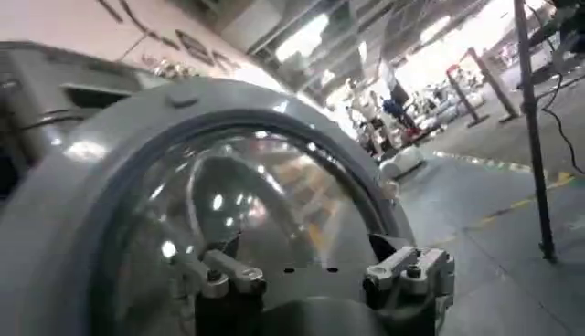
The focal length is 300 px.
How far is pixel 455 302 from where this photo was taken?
3.419ft

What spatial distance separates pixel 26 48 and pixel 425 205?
236.9 cm

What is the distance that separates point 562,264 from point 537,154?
341 millimetres

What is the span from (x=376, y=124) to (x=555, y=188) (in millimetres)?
2596

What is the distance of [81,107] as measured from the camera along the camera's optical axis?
1.461 ft

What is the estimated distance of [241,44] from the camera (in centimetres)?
470.4

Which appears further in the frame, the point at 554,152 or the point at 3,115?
the point at 554,152

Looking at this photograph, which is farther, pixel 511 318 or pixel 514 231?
pixel 514 231

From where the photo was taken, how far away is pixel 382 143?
13.254 feet

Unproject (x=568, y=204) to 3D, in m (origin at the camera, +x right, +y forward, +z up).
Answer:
(1.096, 1.196, -0.128)

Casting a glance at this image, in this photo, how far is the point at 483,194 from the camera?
1.810m

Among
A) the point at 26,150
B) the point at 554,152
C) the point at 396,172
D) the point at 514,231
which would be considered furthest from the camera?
the point at 396,172

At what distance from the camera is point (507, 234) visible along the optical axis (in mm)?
1250

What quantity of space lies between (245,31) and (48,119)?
4.594 meters

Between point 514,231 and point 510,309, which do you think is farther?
point 514,231

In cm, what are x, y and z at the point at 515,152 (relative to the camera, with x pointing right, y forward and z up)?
(156.6, 211.3, 13.4)

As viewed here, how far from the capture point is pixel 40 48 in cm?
45.9

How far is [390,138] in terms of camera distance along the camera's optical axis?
3.952m

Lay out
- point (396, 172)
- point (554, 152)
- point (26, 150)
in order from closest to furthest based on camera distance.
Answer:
point (26, 150)
point (554, 152)
point (396, 172)

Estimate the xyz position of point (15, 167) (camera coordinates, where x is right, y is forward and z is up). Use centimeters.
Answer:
(-36.9, 39.8, 0.6)

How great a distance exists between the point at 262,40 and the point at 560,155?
4.378 m

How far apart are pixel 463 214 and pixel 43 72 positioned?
1890 millimetres

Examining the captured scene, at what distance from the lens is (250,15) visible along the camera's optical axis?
430.9cm
